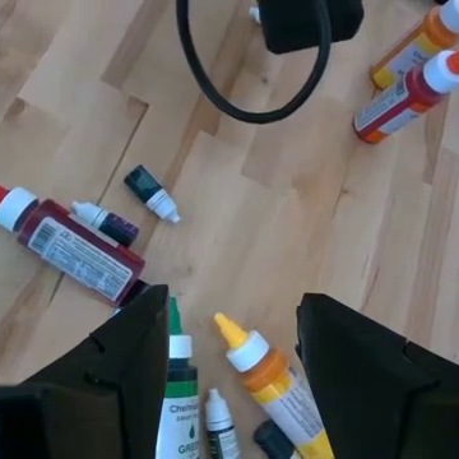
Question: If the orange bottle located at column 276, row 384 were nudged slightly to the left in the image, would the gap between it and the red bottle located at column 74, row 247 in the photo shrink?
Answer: yes

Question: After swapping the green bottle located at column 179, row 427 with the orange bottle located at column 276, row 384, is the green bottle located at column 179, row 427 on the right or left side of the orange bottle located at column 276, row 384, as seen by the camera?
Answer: right

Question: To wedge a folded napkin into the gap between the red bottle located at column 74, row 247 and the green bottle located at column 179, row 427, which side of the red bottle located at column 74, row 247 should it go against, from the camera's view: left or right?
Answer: right

